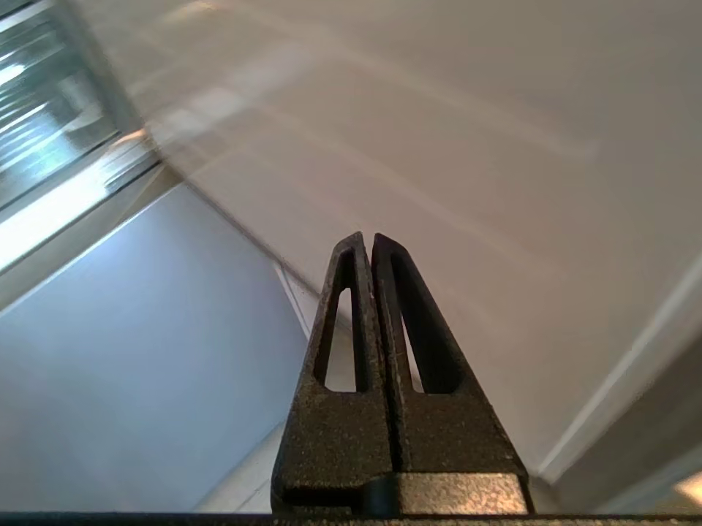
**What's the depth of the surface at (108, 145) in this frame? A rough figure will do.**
~24 in

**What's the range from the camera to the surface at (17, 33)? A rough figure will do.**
~19 in

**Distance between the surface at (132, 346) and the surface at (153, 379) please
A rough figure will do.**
~4 in

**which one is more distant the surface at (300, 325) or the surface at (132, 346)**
The surface at (300, 325)

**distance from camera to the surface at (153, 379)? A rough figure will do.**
~30 in

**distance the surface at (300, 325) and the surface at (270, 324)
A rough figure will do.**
~4 in

